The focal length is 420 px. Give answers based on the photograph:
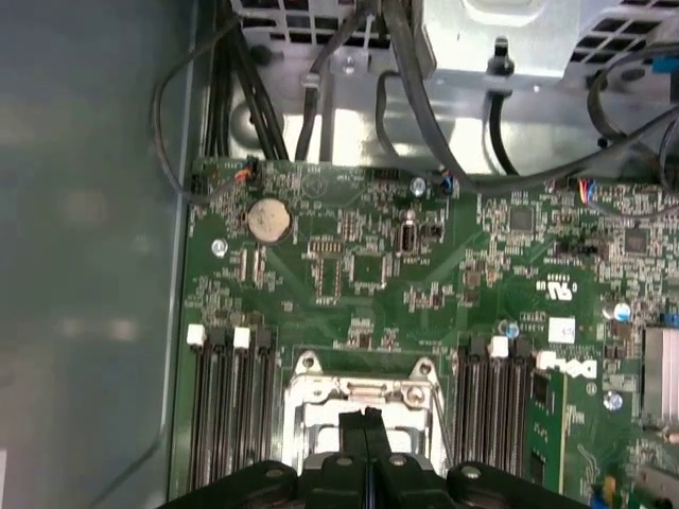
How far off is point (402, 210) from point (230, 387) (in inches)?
4.64

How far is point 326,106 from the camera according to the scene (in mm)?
221

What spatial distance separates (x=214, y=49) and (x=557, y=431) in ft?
0.795

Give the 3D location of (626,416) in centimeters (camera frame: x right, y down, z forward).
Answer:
(14.0, 7.6, 20.2)

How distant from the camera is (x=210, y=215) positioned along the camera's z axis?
0.670 ft

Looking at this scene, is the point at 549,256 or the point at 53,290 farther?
the point at 549,256

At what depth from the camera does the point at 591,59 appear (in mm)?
212

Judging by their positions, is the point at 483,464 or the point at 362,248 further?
the point at 362,248

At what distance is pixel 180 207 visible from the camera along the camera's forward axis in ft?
0.648

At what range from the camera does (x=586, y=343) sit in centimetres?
20.4

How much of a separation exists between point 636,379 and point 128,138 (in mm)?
249

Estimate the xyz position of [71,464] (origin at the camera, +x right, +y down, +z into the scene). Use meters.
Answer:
(-0.080, 0.062, 0.125)

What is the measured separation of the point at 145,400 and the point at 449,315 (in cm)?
14.1

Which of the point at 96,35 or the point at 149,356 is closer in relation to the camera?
the point at 96,35

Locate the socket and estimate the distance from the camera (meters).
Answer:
(366, 398), 0.195 meters

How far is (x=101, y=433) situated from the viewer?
0.462 ft

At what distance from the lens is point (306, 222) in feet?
0.671

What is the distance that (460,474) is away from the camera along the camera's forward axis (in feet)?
0.343
